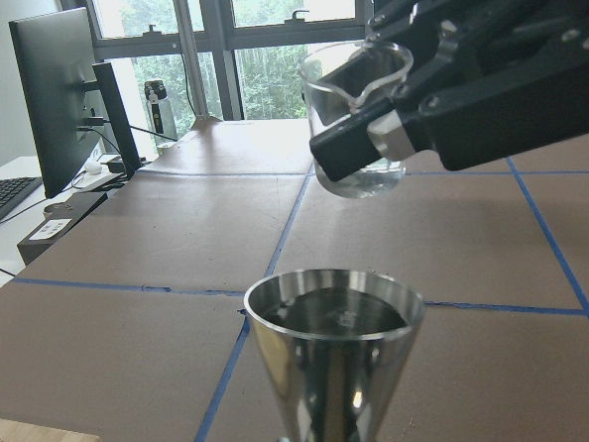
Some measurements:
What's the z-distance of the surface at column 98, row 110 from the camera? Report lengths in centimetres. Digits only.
113.8

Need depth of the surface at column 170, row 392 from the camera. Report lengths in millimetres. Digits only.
488

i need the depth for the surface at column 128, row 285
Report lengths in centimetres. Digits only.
66.8

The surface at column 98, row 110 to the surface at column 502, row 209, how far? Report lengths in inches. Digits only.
37.1

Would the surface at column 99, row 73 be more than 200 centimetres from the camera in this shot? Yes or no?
No

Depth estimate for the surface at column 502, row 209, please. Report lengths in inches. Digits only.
30.0

